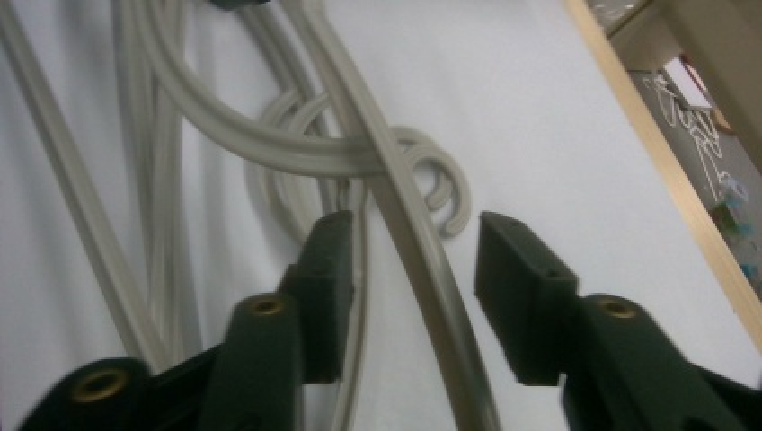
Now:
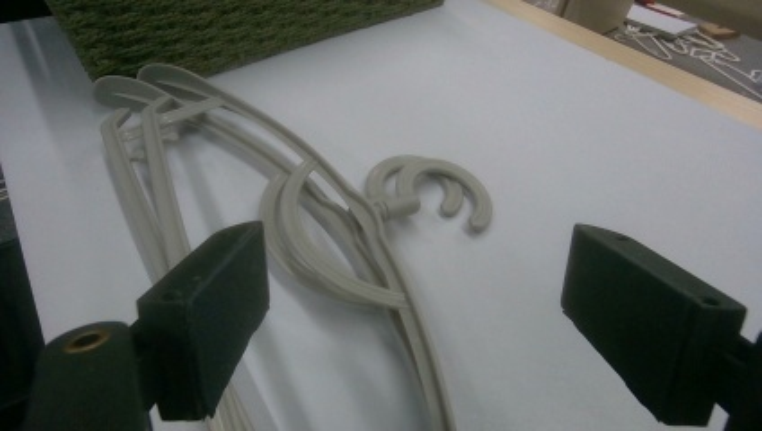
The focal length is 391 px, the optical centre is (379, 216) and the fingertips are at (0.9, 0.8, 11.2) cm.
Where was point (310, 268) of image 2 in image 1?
[285, 202]
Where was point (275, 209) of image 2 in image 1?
[278, 125]
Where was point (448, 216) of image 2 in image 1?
[430, 209]
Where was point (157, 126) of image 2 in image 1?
out of view
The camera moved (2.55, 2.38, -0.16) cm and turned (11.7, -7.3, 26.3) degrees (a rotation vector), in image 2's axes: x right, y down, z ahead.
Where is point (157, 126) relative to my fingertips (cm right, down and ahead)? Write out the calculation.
Same point in image 1: out of view, so can't triangulate
Depth by eye ≈ 27.6 cm
Right of the camera = (x − centre x) × depth ÷ focal length = (157 − 379) × 27.6 ÷ 391 = -15.7 cm
Down from the camera = (y − centre y) × depth ÷ focal length = (126 − 216) × 27.6 ÷ 391 = -6.4 cm
Offset = (right, down, depth) − fingertips = (-15.7, -6.4, 27.6) − (0.9, 0.8, 11.2) = (-16.6, -7.2, 16.4) cm
Would the fingertips close on that exact spot? no
